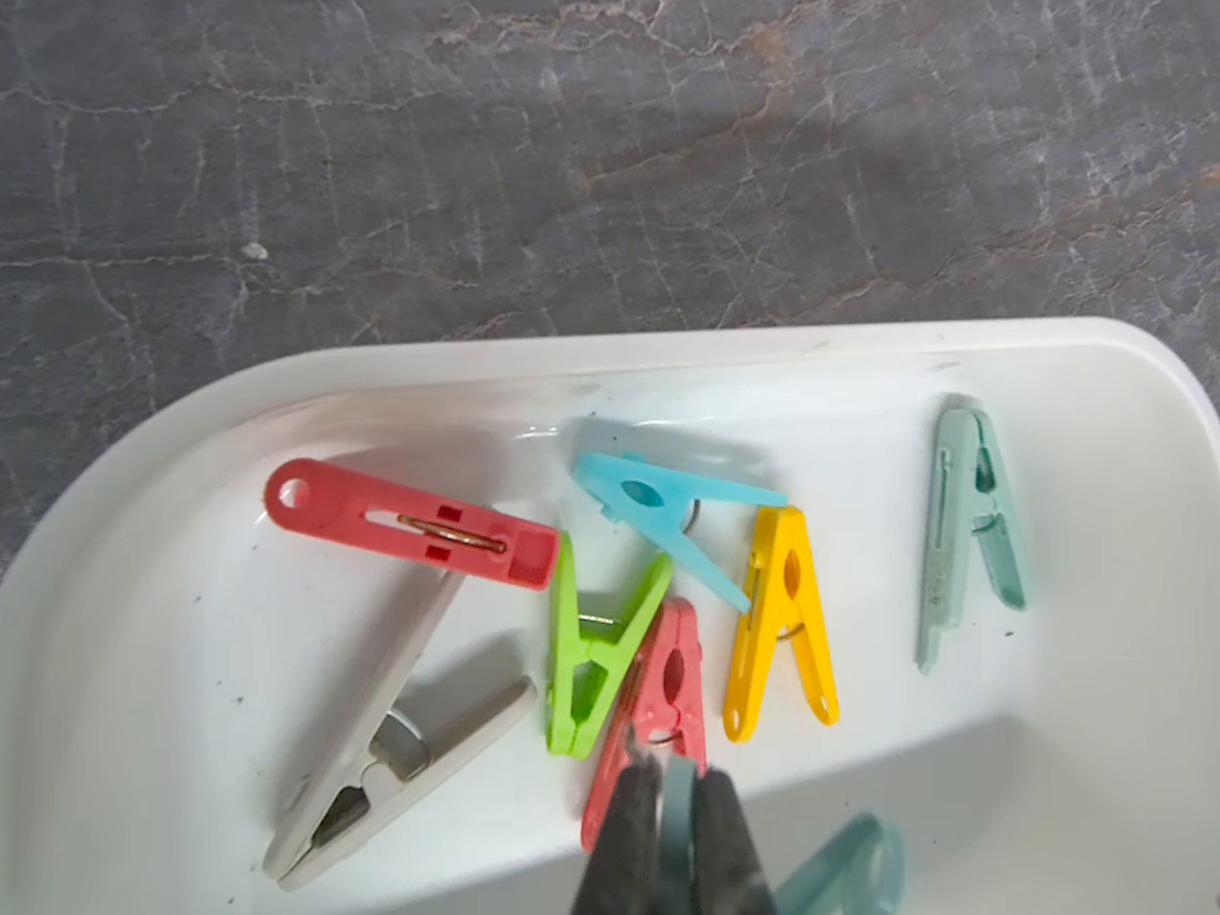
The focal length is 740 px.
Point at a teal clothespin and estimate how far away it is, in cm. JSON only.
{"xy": [973, 509], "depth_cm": 21.1}
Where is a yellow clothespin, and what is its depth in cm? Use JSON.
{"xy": [781, 615], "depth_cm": 18.7}
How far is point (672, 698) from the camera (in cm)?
17.7
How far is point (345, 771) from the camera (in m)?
0.15
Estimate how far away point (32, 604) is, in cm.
9.2
